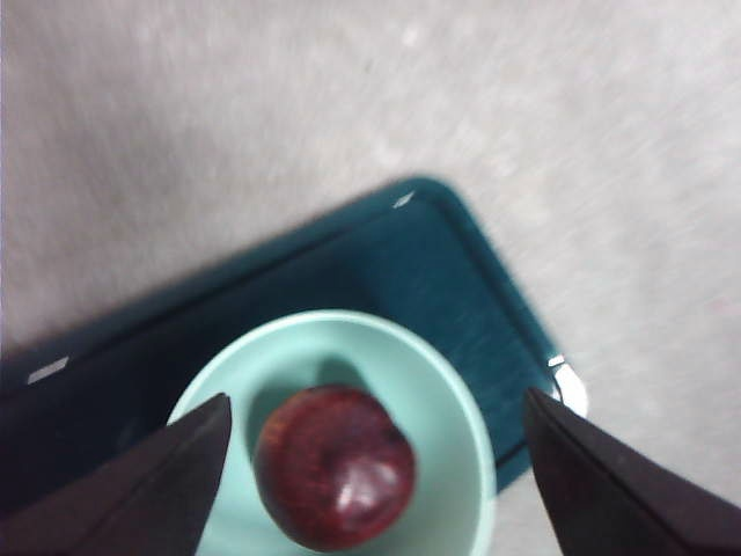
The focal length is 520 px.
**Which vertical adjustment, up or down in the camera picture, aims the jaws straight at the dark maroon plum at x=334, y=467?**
down

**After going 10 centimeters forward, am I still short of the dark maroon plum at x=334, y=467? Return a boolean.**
False

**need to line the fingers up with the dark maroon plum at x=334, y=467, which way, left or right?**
left

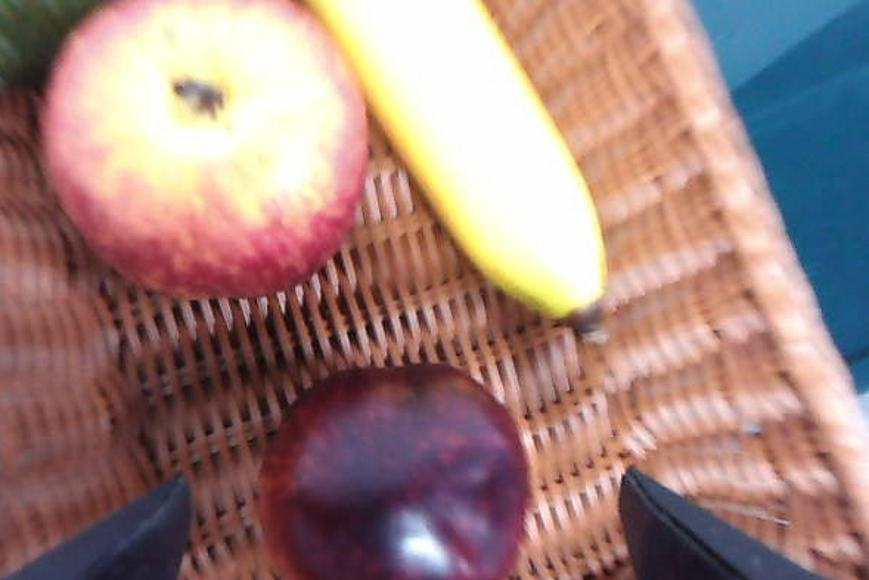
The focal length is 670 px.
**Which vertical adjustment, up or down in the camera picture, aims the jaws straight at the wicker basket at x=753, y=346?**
up

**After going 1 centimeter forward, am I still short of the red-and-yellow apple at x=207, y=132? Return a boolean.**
True

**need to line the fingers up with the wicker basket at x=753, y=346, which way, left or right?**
right

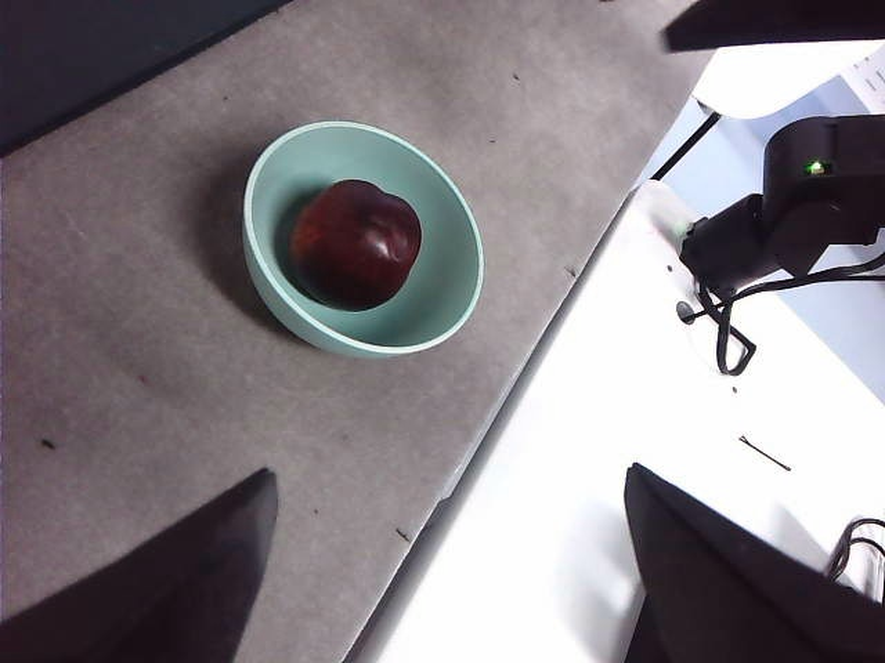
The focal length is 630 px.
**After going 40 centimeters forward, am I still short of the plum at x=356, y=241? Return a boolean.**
False

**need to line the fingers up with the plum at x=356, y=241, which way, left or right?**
left

